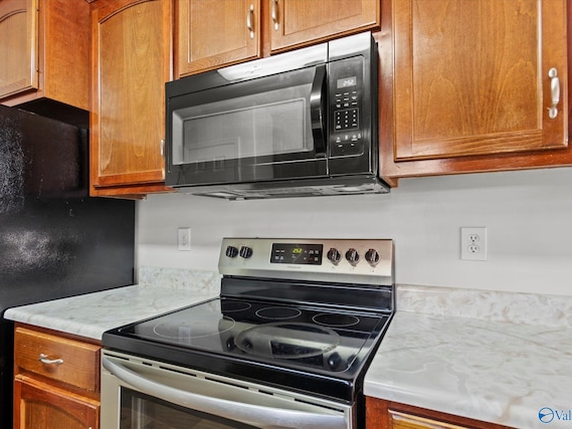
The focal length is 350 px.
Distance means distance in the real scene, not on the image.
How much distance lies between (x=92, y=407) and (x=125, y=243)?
0.86 metres

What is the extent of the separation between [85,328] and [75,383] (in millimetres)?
190

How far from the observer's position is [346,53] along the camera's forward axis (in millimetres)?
1034

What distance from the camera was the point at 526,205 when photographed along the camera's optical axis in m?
1.13

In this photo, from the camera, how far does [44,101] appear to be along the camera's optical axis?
4.86ft

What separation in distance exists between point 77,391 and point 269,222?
35.8 inches

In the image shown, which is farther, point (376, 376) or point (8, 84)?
point (8, 84)

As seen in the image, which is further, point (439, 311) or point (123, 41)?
point (123, 41)

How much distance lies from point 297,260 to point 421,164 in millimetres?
612

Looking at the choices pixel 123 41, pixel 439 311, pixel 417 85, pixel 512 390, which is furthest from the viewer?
pixel 123 41

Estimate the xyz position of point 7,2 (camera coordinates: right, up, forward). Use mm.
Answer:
(-1227, 935, 1514)

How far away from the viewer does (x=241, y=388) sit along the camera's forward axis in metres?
0.83

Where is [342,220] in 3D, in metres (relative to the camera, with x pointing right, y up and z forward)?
(0.22, -0.02, 1.39)

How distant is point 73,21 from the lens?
1.49 m

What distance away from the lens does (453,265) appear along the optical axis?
122cm

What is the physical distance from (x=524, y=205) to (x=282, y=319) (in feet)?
2.83

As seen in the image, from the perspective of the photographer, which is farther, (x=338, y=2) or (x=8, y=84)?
(x=8, y=84)

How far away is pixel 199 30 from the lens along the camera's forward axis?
1.29 metres

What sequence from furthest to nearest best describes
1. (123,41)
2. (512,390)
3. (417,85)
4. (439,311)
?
(123,41) > (439,311) > (417,85) > (512,390)

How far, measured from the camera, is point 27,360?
123 cm

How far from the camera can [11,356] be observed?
51.3 inches

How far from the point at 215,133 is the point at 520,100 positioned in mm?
893

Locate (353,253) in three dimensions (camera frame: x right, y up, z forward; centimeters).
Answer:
(25, -15, 131)
